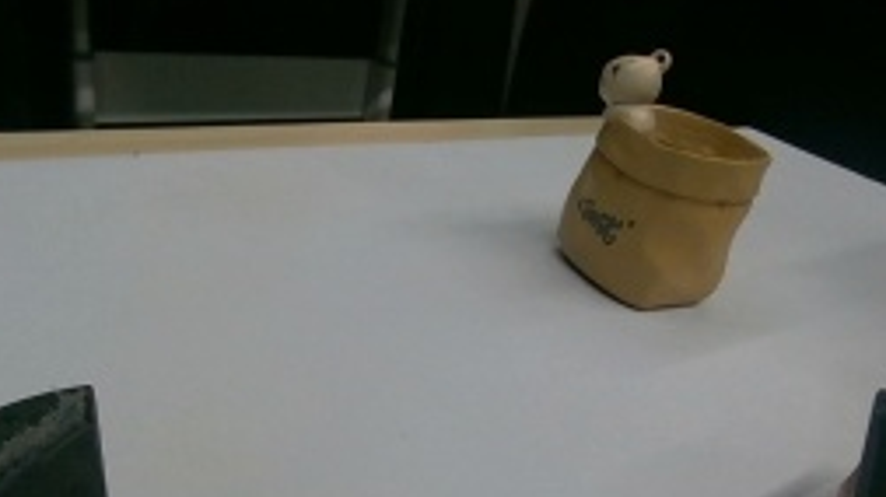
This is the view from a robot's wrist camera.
Input: Jaw opening for the small tan holder? I need it in centimeters.
Output: 7.4 cm
Input: So how far away from us is the small tan holder in this picture? I need it in centimeters.
Output: 33.2 cm
